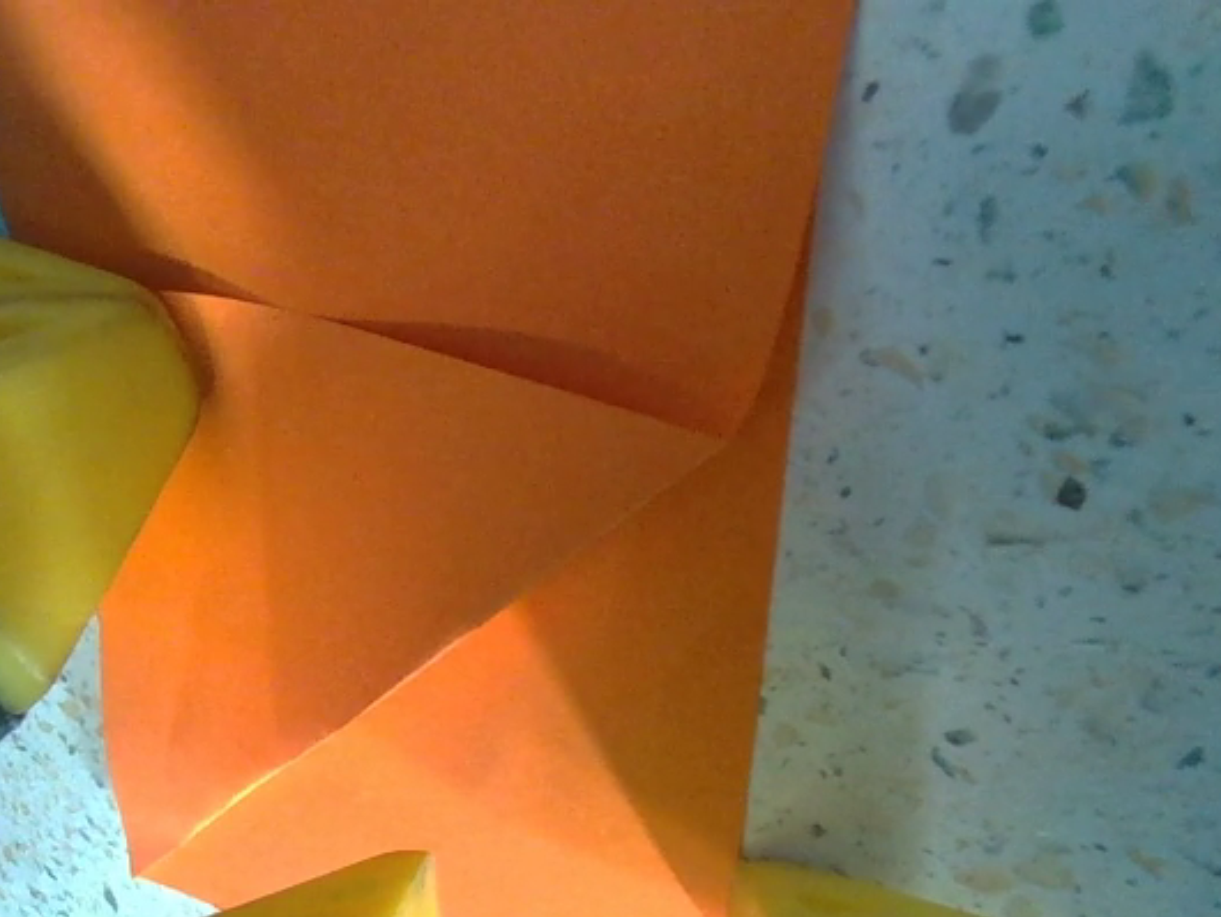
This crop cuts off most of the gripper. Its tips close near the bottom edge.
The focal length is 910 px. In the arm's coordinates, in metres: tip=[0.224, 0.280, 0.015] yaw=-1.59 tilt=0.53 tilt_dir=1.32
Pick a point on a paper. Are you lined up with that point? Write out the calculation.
Paper: pixel (519, 277)
Where the gripper would land: (607, 865)
Gap right in the picture: about -0.007 m
Gap up in the picture: about 0.061 m
Picture right, in the arm's axes = (cos(yaw), sin(yaw)) = (cos(-1.59), sin(-1.59)) = (-0.019, -1.000)
Picture up, in the arm's axes = (-sin(yaw), cos(yaw)) = (1.000, -0.019)
Move = gap right * picture right + gap up * picture up = -0.007 * (-0.019, -1.000) + 0.061 * (1.000, -0.019) = (0.061, 0.006) m
Target = tip + move = (0.224, 0.280) + (0.061, 0.006) = (0.285, 0.286) m
Distance to move = sqrt(0.061^2 + 0.006^2) = 0.061 m
Lined up (within 0.02 m)? 0.061 >= 0.02, so no
